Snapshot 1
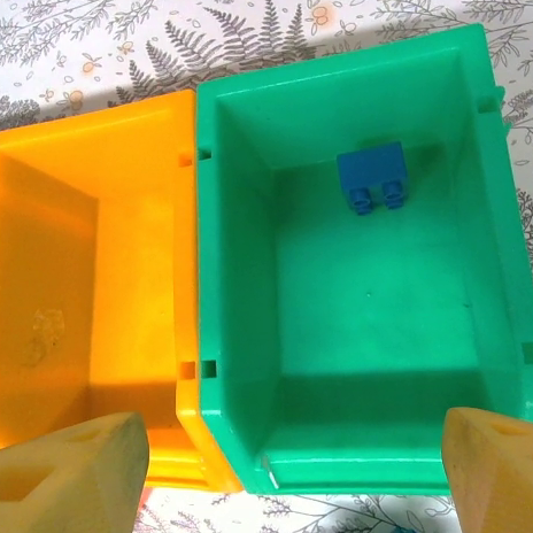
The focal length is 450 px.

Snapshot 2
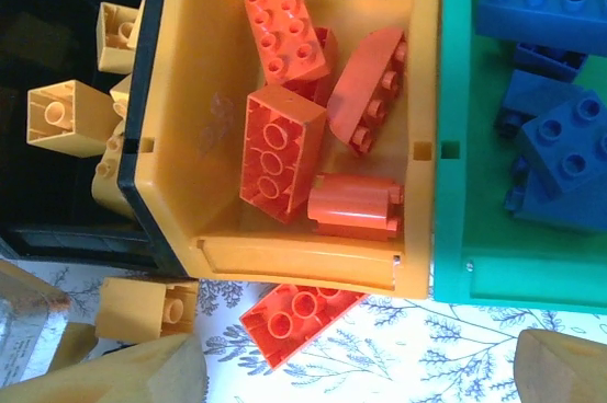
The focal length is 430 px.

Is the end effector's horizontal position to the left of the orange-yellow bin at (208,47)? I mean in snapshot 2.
No.
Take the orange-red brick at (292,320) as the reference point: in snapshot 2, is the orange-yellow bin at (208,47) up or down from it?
Up.
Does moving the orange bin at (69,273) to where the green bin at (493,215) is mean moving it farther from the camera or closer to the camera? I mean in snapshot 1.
Closer.
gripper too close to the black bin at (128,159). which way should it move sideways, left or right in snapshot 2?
Right.
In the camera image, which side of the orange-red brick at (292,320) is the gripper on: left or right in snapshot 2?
Right.
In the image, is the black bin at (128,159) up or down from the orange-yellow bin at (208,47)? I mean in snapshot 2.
Down.
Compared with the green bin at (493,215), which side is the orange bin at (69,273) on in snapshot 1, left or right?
Left.
